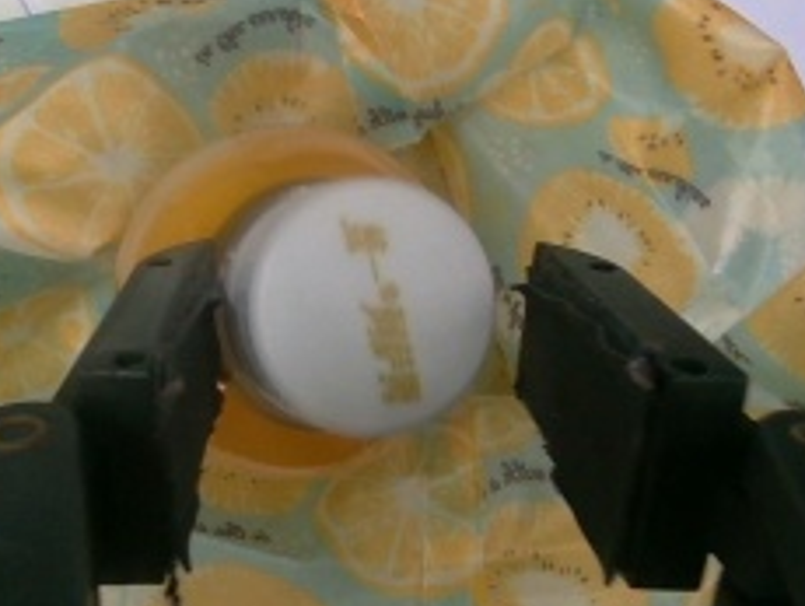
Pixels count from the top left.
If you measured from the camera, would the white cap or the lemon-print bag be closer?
The white cap.
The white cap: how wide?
Approximately 0.034 m.
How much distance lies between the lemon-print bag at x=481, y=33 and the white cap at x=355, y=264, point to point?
Approximately 0.127 m.
